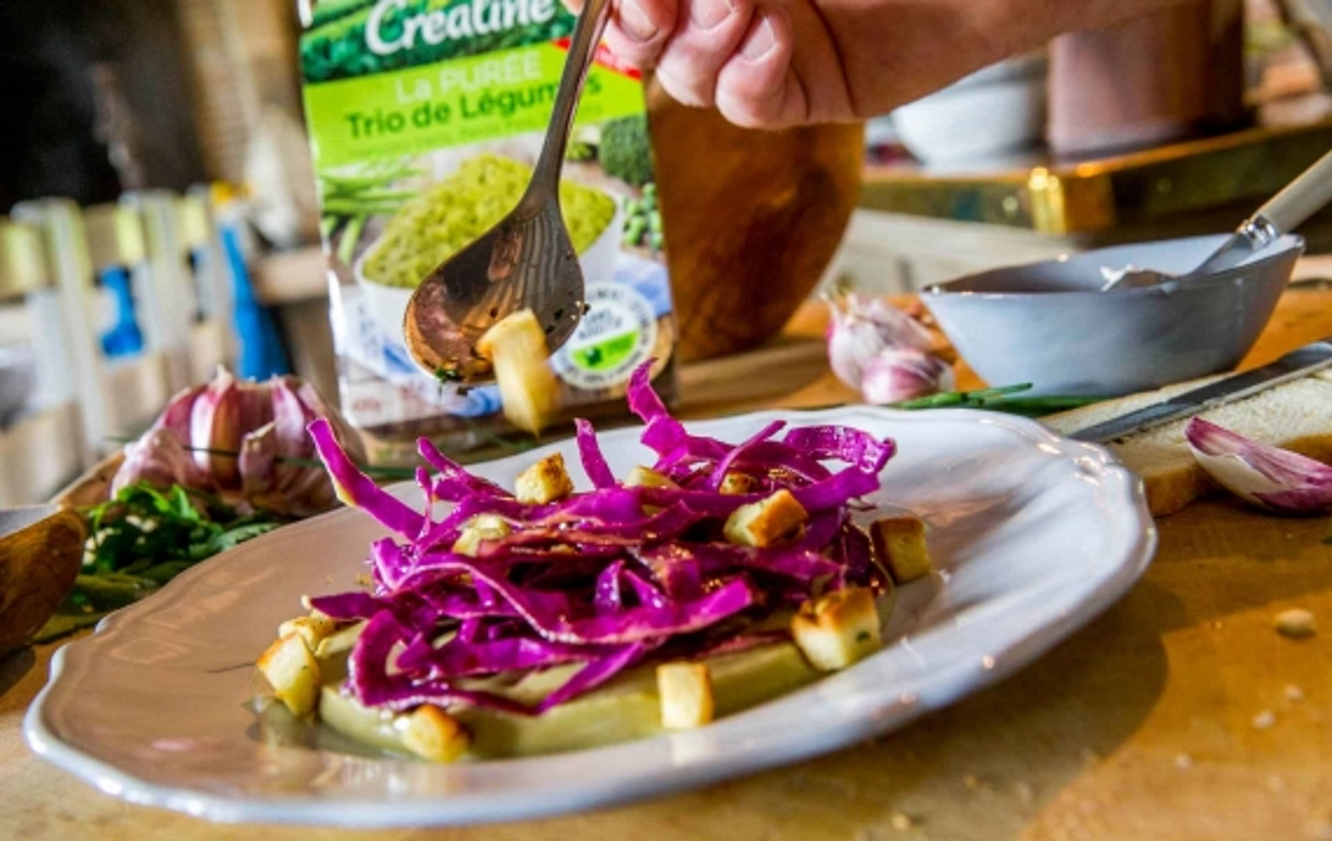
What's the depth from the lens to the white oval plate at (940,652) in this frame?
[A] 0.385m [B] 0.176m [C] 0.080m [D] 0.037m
[A]
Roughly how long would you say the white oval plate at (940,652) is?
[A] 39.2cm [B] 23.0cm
[B]
